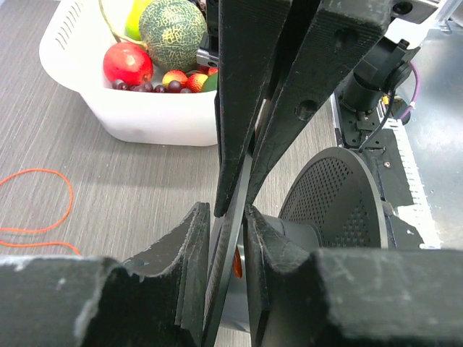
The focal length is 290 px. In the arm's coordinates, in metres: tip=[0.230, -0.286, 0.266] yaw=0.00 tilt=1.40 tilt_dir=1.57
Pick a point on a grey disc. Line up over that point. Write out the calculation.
Grey disc: at (333, 194)
Spot straight below the gripper: (225, 209)
Gap right in the image ~ 0.067 m
Gap up in the image ~ 0.018 m
Image right, in the arm's axes = (cos(yaw), sin(yaw)) = (cos(0.00), sin(0.00)) = (1.000, 0.000)
Image up, in the arm's axes = (-sin(yaw), cos(yaw)) = (0.000, 1.000)
Move = gap right * image right + gap up * image up = 0.067 * (1.000, 0.000) + 0.018 * (0.000, 1.000) = (0.067, 0.018) m
Goal = tip + move = (0.230, -0.286) + (0.067, 0.018) = (0.297, -0.268) m
Length of the move = sqrt(0.067**2 + 0.018**2) = 0.069 m
Lined up already (within 0.02 m)? 0.069 >= 0.02, so no
